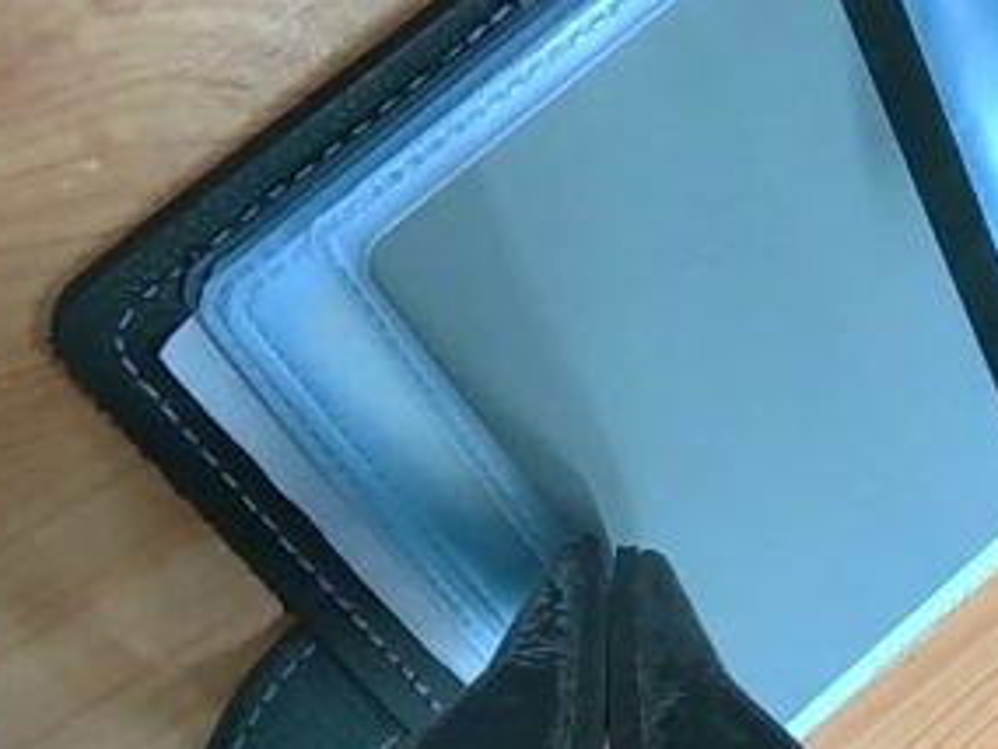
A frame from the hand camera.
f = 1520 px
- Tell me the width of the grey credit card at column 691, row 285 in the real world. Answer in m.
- 0.055 metres
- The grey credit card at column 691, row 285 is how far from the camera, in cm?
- 14.5 centimetres
